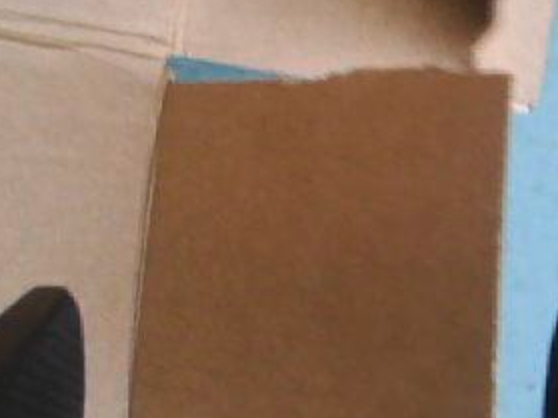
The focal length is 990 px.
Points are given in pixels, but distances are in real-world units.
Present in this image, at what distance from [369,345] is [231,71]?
2.97 inches

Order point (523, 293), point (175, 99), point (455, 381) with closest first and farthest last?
point (455, 381) < point (175, 99) < point (523, 293)

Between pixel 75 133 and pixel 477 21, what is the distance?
10.6 cm

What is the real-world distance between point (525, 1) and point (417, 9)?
3.4cm

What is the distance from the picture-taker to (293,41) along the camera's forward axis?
22.3 cm

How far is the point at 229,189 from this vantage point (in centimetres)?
19.9

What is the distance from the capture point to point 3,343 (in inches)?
4.12

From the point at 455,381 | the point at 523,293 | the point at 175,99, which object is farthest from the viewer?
the point at 523,293

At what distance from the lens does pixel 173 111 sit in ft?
0.692

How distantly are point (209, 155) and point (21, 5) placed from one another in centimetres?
4.8

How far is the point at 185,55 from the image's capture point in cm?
21.2

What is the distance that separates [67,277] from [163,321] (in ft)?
0.073

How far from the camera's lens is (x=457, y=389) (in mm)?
158

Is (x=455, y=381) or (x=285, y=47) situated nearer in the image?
(x=455, y=381)

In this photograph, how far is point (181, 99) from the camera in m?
0.209

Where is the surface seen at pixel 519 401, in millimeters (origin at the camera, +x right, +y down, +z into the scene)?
(65, 52, 274)

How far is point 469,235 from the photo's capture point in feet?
0.506

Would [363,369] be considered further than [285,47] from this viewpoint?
No

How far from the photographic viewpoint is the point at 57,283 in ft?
0.686

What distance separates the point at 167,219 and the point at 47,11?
1.98 inches

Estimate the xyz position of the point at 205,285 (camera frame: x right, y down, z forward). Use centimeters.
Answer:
(-1.5, 1.5, 20.5)

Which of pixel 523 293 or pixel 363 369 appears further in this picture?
pixel 523 293

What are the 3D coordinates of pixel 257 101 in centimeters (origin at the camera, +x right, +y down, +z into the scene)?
(-0.4, -2.1, 19.2)
